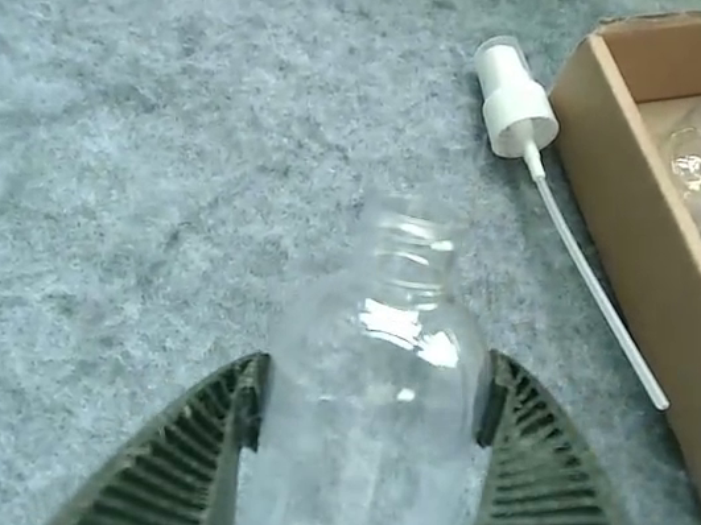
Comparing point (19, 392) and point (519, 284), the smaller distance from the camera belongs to point (19, 392).
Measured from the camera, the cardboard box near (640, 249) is 18.0 cm away.
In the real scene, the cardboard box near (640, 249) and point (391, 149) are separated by 8.6 cm, point to point.
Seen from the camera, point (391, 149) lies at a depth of 21.0 cm.
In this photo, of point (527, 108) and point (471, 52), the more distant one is point (471, 52).
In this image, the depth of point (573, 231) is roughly 20.6 cm.
